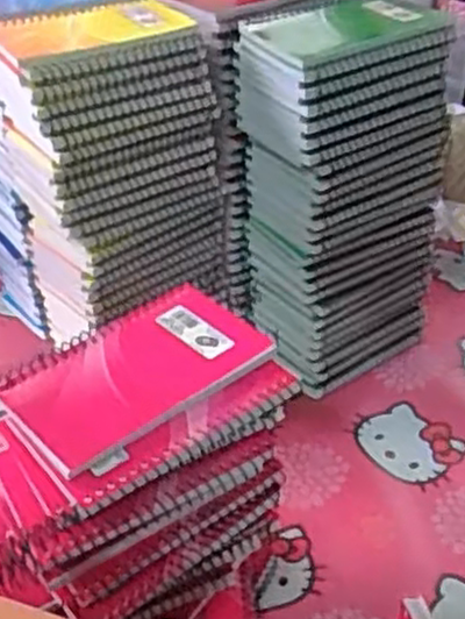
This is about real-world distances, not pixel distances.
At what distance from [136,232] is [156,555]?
281 mm

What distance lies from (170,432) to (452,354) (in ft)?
1.30

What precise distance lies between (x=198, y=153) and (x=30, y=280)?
20.0 centimetres

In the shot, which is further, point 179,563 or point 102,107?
point 102,107

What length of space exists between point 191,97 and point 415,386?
0.30 m

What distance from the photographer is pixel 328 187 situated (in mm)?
613

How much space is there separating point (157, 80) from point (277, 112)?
8.6cm

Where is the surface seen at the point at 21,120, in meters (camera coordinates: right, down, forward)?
(-0.144, -0.129, 0.602)

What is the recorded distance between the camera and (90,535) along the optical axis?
41.2 cm

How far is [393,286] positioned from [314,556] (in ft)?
0.80

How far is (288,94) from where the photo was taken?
1.921 ft

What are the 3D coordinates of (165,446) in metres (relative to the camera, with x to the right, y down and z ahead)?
(-0.033, 0.067, 0.423)

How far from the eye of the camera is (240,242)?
718mm

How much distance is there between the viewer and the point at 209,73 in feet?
2.08

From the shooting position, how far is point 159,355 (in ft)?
1.54

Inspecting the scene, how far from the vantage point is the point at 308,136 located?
23.17 inches

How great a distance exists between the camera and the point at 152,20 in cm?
62.0

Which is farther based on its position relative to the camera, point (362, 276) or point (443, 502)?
point (362, 276)

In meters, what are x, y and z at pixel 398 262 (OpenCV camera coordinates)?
(0.137, -0.039, 0.709)

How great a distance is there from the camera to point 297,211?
25.04 inches

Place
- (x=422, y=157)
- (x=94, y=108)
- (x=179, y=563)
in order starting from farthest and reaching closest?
(x=422, y=157) > (x=94, y=108) > (x=179, y=563)

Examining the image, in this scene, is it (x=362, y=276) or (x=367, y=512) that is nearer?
(x=367, y=512)

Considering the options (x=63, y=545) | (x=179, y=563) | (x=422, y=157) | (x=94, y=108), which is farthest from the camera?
(x=422, y=157)
